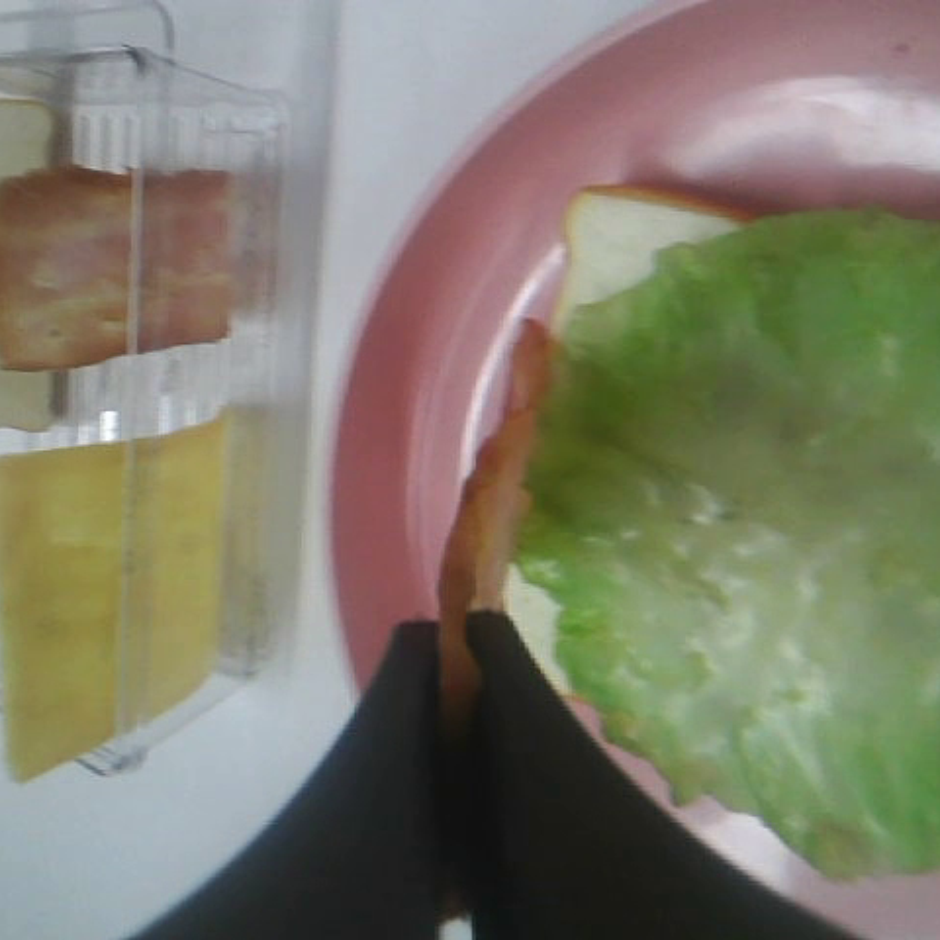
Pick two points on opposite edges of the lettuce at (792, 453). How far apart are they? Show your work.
True size: about 10.8 cm
Edge pixels: (780, 838), (800, 213)
Size in the image = sqrt((800 - 780)^2 + (838 - 213)^2) = 625 px
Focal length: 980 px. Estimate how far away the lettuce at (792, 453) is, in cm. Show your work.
Depth = focal length * true size / size in the image = 980 * 10.8 / 625 = 16.9 cm
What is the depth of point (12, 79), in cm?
29.0
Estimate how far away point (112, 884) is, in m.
0.356
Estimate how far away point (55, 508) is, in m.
0.223
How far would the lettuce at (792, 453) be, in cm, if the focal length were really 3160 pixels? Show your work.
Depth = focal length * true size / size in the image = 3160 * 10.8 / 625 = 54.6 cm
